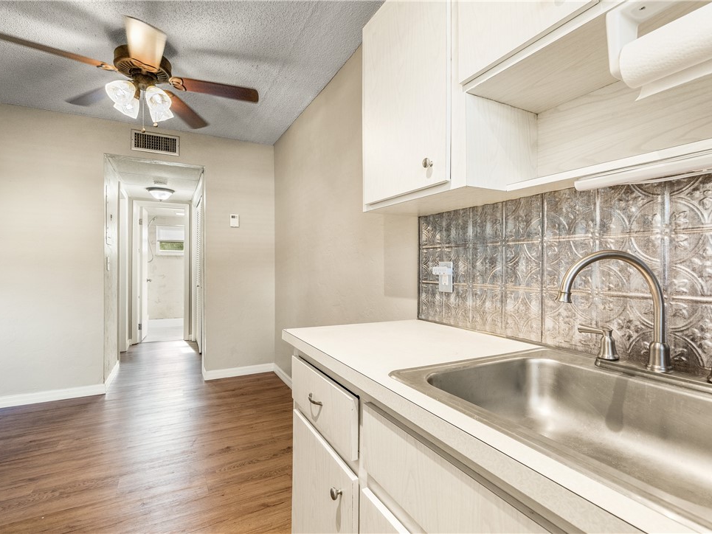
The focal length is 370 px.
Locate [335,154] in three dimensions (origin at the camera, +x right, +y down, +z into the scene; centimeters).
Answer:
(-14, -77, 251)

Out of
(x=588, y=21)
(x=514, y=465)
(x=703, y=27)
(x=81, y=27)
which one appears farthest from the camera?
(x=81, y=27)

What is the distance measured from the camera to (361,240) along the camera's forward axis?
2.17 metres

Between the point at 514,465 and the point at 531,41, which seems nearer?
the point at 514,465

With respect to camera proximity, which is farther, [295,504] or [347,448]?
[295,504]

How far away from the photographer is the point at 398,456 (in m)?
0.72

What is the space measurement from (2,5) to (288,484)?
2.76m

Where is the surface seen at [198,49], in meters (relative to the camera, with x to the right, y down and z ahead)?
(-0.92, -1.28, 2.20)

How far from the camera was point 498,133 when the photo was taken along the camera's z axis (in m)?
1.06

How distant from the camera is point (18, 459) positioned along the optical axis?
218 centimetres

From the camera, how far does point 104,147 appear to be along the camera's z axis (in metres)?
3.28

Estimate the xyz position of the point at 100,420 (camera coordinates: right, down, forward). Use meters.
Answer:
(-1.84, 1.11, 2.72)

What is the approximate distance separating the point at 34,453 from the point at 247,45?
272 centimetres

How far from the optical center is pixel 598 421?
81 centimetres

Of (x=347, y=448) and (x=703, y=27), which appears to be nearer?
(x=703, y=27)

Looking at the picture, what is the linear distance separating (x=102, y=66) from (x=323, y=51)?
46.4 inches

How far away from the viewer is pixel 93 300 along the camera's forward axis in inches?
129

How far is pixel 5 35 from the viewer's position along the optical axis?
66.0 inches

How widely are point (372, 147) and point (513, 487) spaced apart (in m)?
1.25

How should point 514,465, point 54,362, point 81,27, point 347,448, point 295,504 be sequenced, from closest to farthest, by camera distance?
point 514,465 → point 347,448 → point 295,504 → point 81,27 → point 54,362

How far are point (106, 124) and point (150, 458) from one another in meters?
2.79

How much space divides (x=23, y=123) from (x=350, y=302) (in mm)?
3035

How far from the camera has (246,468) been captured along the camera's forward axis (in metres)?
2.04
